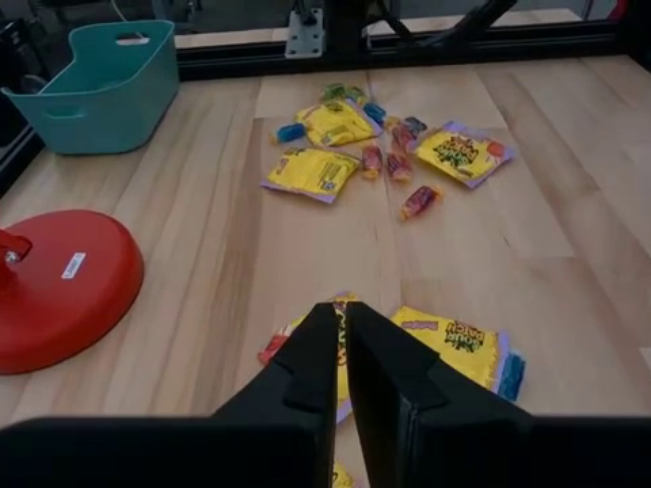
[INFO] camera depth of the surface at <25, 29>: 1.945 metres
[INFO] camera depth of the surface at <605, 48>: 0.590 metres
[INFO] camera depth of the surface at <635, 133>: 0.461 metres
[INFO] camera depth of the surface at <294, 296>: 0.323 metres
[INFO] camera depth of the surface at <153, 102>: 0.490 metres
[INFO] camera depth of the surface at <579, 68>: 0.573 metres
